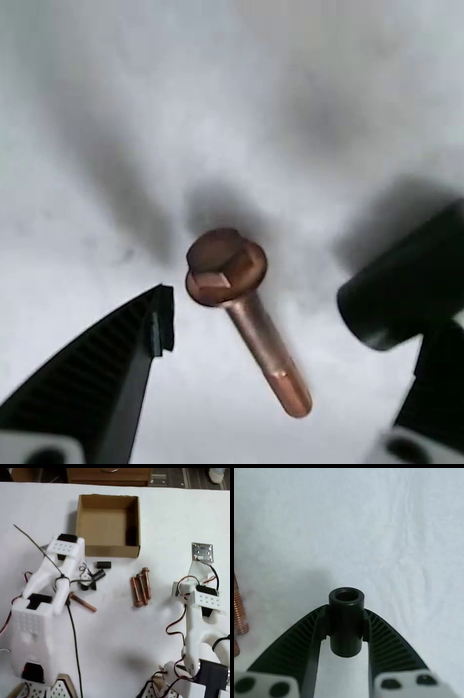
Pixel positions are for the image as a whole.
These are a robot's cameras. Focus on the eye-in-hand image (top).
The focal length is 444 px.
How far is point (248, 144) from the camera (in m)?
0.095
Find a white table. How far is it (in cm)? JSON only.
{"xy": [28, 147], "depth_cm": 11.2}
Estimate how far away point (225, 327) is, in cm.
13.2
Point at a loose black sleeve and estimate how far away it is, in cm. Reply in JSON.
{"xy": [426, 275], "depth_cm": 8.6}
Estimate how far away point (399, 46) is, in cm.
7.6
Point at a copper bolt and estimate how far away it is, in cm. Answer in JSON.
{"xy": [225, 271], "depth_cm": 10.4}
